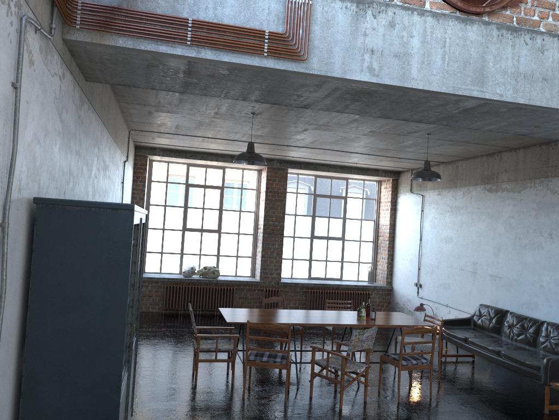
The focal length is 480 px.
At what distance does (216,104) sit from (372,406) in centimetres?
458

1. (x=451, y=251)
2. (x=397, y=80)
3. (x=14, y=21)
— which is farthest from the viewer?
(x=451, y=251)

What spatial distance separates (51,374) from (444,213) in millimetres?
9410

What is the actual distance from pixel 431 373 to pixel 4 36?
6.34 m

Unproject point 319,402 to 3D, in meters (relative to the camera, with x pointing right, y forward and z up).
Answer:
(0.51, 6.22, -2.47)

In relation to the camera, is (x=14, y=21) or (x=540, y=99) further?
(x=540, y=99)

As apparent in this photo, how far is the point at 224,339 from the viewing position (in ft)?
30.4

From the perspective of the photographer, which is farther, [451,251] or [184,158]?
[184,158]

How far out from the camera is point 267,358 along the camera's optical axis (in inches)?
246

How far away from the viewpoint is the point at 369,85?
13.1ft

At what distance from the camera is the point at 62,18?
132 inches

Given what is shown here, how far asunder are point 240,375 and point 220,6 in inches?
207

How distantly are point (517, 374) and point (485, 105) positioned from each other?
5.70 metres

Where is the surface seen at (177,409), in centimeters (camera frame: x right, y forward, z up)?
(-120, 569, -234)

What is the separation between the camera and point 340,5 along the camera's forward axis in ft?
12.6

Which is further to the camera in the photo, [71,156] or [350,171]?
[350,171]

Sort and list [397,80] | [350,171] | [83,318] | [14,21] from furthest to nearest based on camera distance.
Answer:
[350,171], [397,80], [83,318], [14,21]

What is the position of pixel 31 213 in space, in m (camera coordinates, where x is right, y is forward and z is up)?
(-1.50, 2.93, -0.02)

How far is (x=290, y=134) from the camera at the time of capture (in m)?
8.81

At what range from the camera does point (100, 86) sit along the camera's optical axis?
5.30 m

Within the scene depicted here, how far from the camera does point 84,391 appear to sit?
2860mm

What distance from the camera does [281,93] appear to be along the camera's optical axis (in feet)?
14.4

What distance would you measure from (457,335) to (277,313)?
10.6ft
